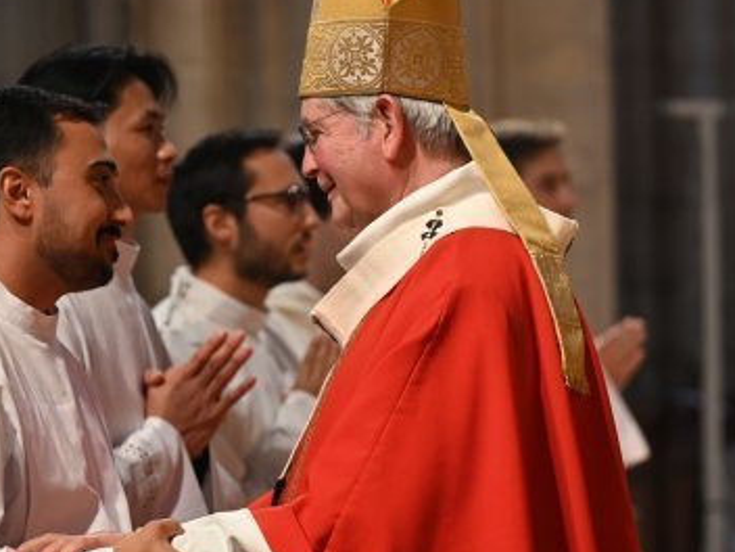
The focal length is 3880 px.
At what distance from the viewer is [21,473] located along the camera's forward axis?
6176mm

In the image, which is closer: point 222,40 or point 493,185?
point 493,185

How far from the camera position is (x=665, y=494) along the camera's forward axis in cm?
1690

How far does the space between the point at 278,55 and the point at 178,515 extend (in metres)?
4.61

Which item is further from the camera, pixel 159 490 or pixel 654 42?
pixel 654 42

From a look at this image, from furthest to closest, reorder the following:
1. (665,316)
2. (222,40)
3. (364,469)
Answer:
1. (665,316)
2. (222,40)
3. (364,469)

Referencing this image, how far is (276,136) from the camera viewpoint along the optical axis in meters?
9.12

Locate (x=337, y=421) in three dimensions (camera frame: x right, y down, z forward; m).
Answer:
(-0.05, 0.22, 5.97)

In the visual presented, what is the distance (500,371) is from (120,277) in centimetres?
190

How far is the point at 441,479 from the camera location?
5878mm

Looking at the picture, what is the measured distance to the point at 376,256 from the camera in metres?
6.23

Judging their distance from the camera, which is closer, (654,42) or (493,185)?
(493,185)

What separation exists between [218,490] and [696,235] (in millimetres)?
12183

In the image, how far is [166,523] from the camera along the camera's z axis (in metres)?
6.07

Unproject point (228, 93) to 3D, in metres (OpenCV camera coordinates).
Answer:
(-0.42, -0.56, 11.82)

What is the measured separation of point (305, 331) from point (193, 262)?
96 cm

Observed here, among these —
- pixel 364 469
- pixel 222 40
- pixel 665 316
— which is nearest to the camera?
pixel 364 469

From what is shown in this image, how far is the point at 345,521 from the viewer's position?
19.1ft

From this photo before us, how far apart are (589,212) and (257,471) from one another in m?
3.99

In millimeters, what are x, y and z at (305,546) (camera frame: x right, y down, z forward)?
(-93, 408, 5866)

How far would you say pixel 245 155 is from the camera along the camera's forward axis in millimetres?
8966

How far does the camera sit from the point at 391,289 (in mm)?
6173

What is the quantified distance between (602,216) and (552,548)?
6.78 metres
